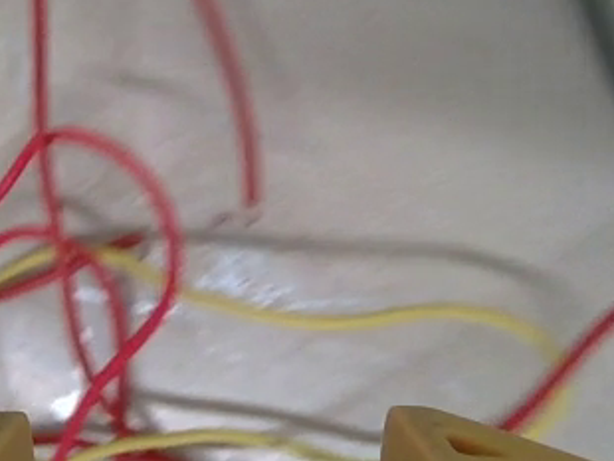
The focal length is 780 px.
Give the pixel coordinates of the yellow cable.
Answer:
(365,319)

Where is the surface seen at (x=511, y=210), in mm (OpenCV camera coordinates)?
(46, -5, 186)

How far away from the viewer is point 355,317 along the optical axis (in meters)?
0.192

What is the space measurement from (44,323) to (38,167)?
0.133ft

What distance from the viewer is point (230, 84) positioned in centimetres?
18.3

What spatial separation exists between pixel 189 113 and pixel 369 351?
0.072 m

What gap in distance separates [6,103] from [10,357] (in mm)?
66

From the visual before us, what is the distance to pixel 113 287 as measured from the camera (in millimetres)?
192

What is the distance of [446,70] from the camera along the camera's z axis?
7.11 inches

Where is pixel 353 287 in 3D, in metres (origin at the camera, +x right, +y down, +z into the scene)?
(0.011, 0.013, 0.191)

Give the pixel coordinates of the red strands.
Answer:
(48, 169)

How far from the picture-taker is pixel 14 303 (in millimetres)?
195

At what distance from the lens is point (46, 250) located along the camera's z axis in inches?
7.54

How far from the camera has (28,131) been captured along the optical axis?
0.187 meters

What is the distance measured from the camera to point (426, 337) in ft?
0.631

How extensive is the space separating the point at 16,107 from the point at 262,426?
0.100m
